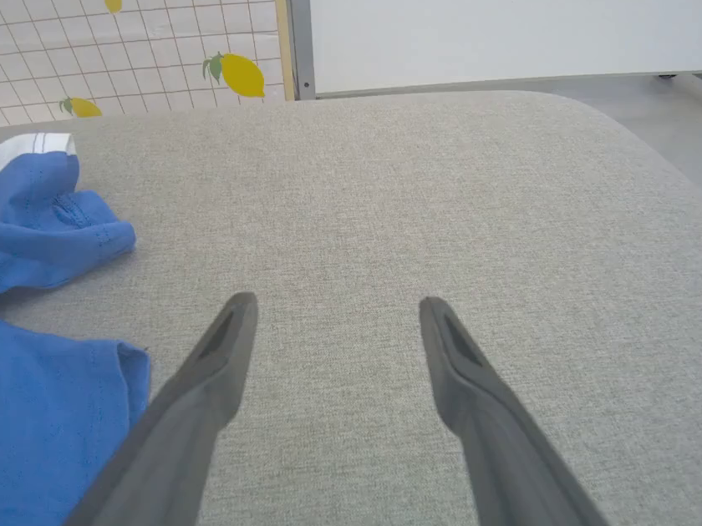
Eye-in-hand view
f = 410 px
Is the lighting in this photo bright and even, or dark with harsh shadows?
The lighting is bright and fairly even, without harsh shadows.
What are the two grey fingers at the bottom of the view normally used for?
They are gripper fingers, used for grasping and holding objects.
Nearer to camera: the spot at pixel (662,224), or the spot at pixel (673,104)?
The spot at pixel (662,224)
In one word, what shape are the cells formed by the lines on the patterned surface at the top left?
Square
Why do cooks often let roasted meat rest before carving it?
Resting helps the meat hold on to its juices, so less runs out when it is cut.
